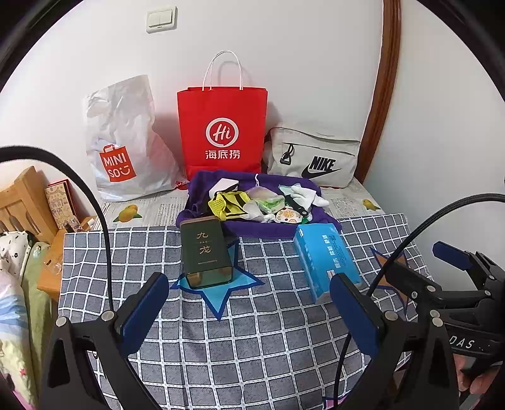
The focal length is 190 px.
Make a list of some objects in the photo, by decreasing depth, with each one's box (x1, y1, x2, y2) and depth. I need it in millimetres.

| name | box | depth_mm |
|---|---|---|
| white Nike bag | [263, 123, 360, 188] | 545 |
| purple fabric basket | [176, 170, 341, 238] | 512 |
| red paper bag | [177, 50, 267, 179] | 457 |
| white plastic bag | [86, 75, 186, 202] | 378 |
| blue box | [294, 223, 362, 304] | 334 |
| dark green box | [180, 216, 233, 289] | 302 |

